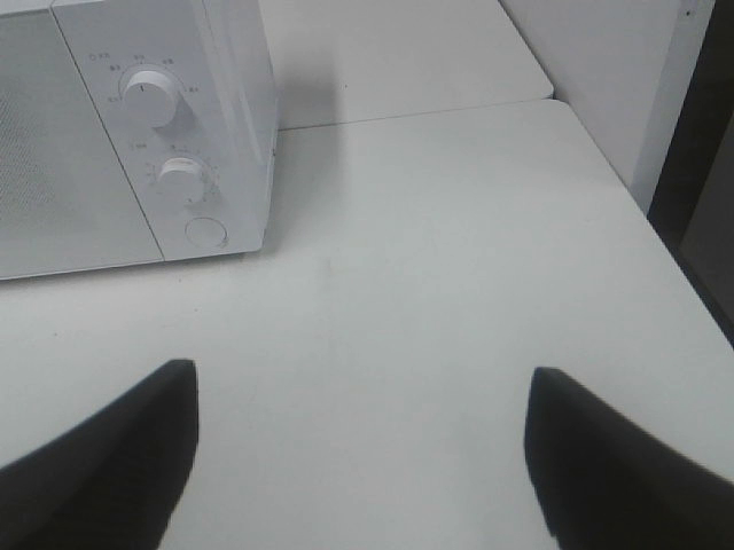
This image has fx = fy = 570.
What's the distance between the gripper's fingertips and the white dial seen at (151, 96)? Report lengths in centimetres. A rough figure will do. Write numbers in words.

Thirty-five centimetres.

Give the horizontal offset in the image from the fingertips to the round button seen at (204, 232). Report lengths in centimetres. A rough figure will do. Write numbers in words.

Fourteen centimetres left.

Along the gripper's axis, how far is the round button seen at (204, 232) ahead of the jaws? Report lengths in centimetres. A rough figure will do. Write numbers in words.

Thirty-nine centimetres.

